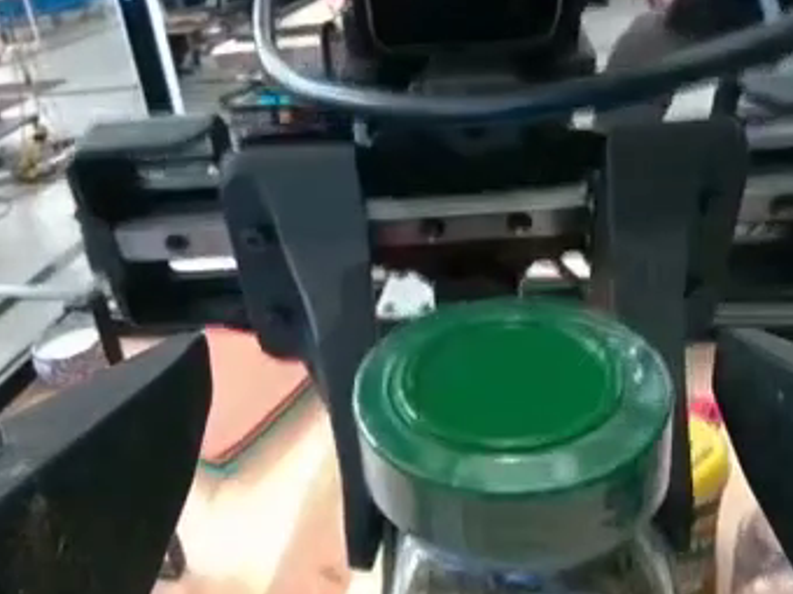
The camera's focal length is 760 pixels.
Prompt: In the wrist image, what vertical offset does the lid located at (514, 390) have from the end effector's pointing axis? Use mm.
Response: 1 down

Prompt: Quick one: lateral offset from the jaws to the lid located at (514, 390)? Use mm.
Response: 6 to the right

